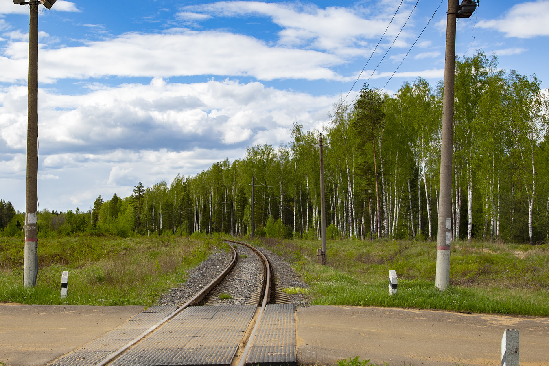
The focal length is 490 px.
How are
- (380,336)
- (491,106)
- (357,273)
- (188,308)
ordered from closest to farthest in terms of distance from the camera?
(380,336)
(188,308)
(357,273)
(491,106)

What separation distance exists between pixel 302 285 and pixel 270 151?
48793 mm

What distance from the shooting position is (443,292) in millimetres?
12055

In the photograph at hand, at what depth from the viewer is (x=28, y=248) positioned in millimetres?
11607

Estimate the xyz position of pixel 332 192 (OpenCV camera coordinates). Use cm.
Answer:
(652, 105, 5724)

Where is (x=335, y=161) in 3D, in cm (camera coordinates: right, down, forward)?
(511, -183, 4295)

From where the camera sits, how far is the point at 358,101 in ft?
125

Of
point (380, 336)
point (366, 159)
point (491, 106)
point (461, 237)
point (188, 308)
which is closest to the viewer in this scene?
point (380, 336)

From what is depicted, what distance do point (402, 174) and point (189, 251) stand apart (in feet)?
66.5

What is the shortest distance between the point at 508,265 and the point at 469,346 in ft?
43.9

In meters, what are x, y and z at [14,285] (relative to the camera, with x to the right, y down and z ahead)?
(-6.70, 2.66, 12.19)

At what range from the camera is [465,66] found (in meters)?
36.4

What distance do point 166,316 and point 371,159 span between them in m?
32.7

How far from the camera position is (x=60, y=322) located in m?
8.92

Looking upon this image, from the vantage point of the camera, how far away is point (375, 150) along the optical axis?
3908cm

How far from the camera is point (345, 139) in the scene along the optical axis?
136 feet

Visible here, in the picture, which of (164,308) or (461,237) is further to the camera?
(461,237)

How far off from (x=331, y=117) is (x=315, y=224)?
14273 mm

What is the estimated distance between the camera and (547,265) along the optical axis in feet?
63.7

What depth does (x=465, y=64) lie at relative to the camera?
36398mm

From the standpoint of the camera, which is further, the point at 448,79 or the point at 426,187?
the point at 426,187

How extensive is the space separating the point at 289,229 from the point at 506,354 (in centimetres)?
6421
